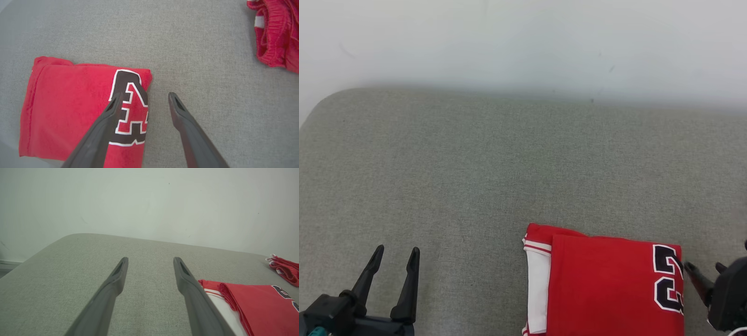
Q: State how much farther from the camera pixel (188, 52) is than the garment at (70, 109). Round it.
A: It's 3 cm farther away.
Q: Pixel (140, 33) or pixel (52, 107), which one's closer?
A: Pixel (52, 107) is in front.
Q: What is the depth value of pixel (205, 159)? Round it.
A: 5 cm from the camera.
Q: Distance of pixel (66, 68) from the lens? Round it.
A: It's roughly 17 cm from the lens.
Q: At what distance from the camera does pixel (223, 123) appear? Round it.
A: Depth: 15 cm.
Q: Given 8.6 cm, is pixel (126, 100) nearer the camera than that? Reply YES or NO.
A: NO
